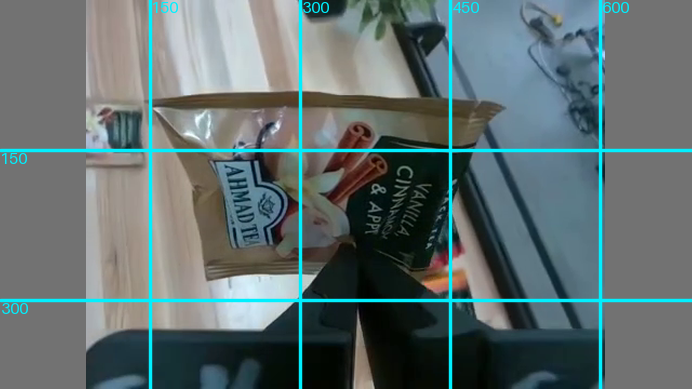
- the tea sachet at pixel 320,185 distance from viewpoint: 101 millimeters
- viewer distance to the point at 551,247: 1923 millimeters
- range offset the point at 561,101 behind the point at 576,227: 471 millimeters
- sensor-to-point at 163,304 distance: 266 millimeters
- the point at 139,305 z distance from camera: 258 millimeters
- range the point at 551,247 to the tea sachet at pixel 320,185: 2144 millimeters
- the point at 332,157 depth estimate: 98 millimeters
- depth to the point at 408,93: 506 millimeters
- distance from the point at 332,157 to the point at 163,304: 239 millimeters
